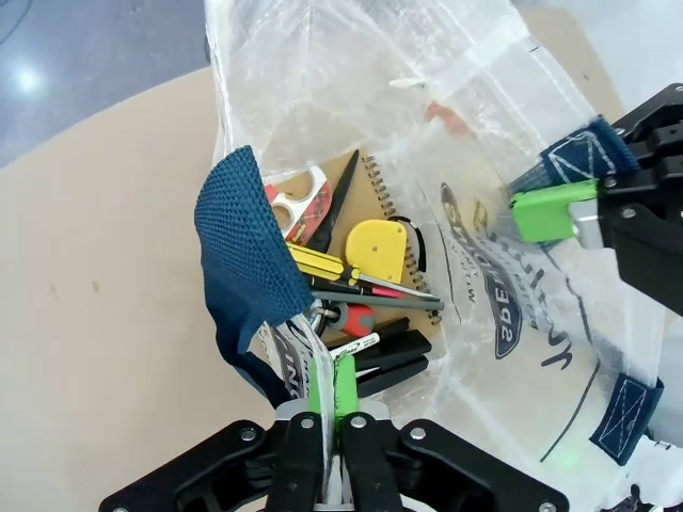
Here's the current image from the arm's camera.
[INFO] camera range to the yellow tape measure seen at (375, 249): 343 mm
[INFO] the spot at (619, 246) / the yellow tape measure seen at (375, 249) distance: 247 mm
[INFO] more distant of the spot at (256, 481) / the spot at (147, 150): the spot at (147, 150)
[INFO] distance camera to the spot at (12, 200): 339 mm
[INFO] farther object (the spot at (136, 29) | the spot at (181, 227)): the spot at (136, 29)
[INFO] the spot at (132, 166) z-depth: 375 mm
